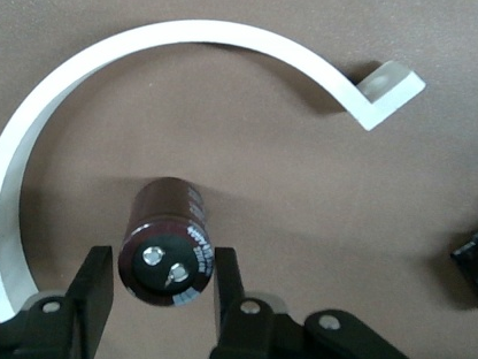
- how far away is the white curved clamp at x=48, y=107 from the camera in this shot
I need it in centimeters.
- 15.8 cm
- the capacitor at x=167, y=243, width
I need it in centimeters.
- 2.9 cm
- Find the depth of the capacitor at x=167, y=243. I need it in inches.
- 5.5 in
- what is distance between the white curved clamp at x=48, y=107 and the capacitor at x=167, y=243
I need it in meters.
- 0.064 m
